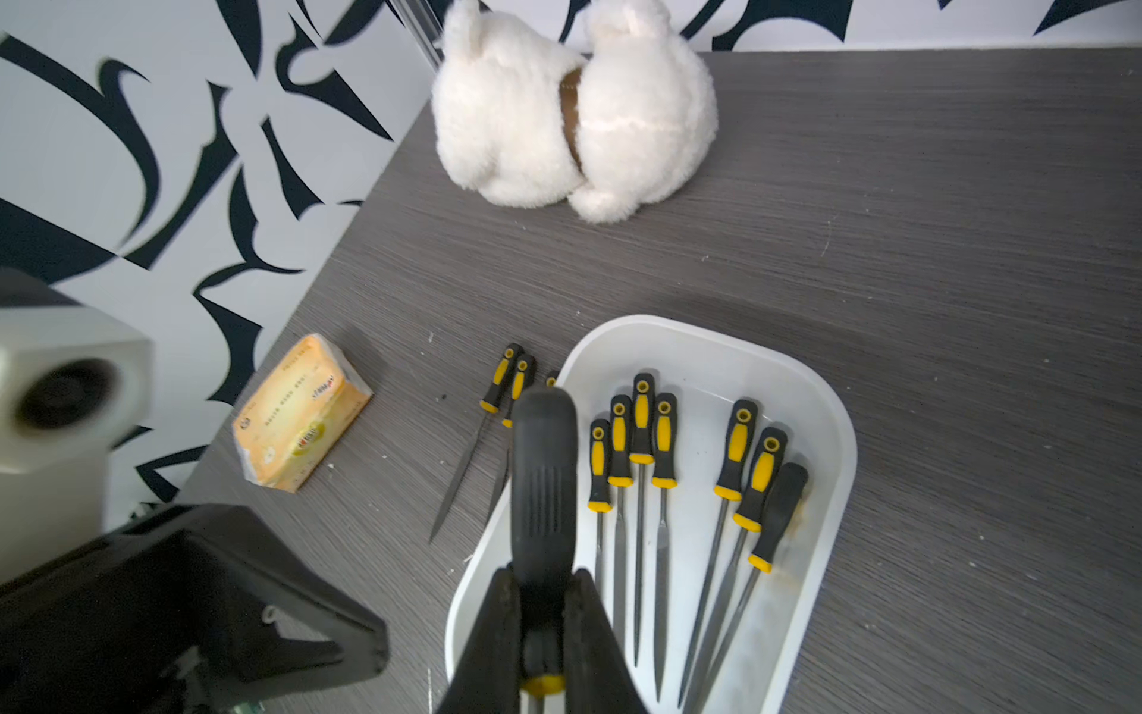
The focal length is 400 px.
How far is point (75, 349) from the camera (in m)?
0.10
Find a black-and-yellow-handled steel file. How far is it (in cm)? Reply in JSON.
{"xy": [513, 350], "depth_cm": 35.9}
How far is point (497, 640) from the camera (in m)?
0.07
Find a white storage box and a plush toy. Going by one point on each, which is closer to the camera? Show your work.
White storage box: pixel (703, 365), depth ≈ 26.2 cm
Plush toy: pixel (557, 125), depth ≈ 31.3 cm
Compare the depths: 26.2 < 31.3
Answer: white storage box
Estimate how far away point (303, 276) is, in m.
0.59
